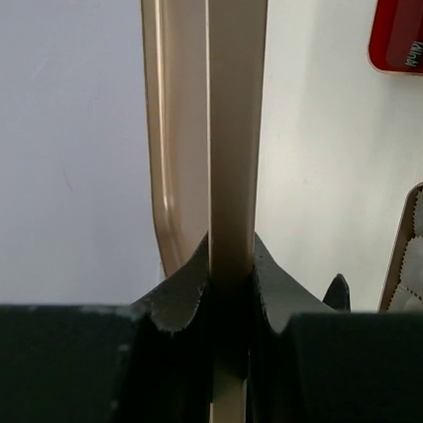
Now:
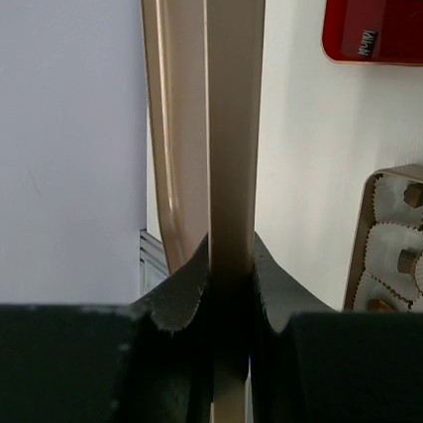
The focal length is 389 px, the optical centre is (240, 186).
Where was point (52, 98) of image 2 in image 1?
[91, 95]
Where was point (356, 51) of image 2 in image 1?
[403, 61]
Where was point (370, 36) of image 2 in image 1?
[420, 47]
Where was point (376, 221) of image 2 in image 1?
[416, 234]
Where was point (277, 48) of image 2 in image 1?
[321, 55]
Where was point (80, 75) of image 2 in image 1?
[120, 74]
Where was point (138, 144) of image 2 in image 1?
hidden
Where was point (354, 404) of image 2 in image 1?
on the gripper
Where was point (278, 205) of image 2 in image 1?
[312, 212]
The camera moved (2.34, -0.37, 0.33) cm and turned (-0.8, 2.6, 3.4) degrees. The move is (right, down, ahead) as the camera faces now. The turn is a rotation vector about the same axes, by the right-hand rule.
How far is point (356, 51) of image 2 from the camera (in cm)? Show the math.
Match in image 1: (403, 61)
Lens distortion: small
Corrected for the turn = (403, 61) rotated by (0.8, -2.6, -3.4) degrees = (376, 48)
Disparity in x = 376 - 356 = 20 px
Pixels from centre = 376 - 240 = 136 px
Depth = (focal length * move right - pixels from centre * move ahead) / disparity = (389 * 2.34 - 136 * 0.33) / 20 = (910.26 - 44.88) / 20 = 865.38 / 20 = 43.3 cm
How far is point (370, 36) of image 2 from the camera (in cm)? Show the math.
Match in image 1: (420, 47)
Lens distortion: small
Corrected for the turn = (420, 47) rotated by (0.8, -2.6, -3.4) degrees = (391, 34)
Disparity in x = 391 - 370 = 21 px
Pixels from centre = 391 - 240 = 151 px
Depth = (focal length * move right - pixels from centre * move ahead) / disparity = (389 * 2.34 - 151 * 0.33) / 21 = (910.26 - 49.83) / 21 = 860.43 / 21 = 41.0 cm
